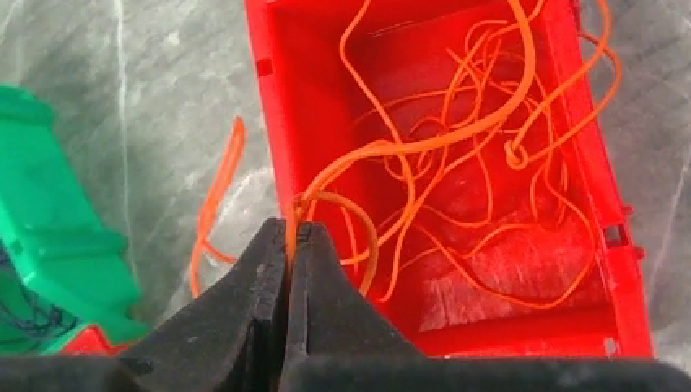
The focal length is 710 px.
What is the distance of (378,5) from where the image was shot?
0.986 ft

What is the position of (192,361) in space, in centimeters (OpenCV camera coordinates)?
(-1.6, 1.8, 7.6)

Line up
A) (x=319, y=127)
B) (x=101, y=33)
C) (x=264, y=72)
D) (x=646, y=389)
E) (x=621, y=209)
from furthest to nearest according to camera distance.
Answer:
(x=101, y=33) > (x=319, y=127) > (x=264, y=72) > (x=621, y=209) > (x=646, y=389)

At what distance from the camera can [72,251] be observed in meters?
0.34

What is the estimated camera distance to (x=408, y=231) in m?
0.33

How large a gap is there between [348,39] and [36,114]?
0.622 feet

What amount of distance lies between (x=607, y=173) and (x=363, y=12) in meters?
0.12

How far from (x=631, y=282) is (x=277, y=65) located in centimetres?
14.9

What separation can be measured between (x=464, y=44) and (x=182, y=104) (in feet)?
0.51

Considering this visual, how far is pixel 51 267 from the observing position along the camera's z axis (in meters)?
0.32

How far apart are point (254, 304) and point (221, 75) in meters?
0.29

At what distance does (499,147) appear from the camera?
31.9 cm

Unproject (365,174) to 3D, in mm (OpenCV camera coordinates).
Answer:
(8, -10, 320)

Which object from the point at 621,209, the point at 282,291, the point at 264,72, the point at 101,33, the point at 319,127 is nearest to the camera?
the point at 282,291

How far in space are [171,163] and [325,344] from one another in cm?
31.3

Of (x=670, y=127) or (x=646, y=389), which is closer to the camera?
(x=646, y=389)

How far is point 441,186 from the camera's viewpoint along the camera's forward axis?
0.33 metres

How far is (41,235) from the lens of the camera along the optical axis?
0.33 meters

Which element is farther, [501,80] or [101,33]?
[101,33]

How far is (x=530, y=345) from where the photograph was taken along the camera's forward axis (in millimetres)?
278

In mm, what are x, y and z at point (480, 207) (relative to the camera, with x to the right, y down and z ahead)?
(61, 5, 322)

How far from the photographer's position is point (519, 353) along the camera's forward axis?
0.28 m

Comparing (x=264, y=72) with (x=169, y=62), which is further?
(x=169, y=62)
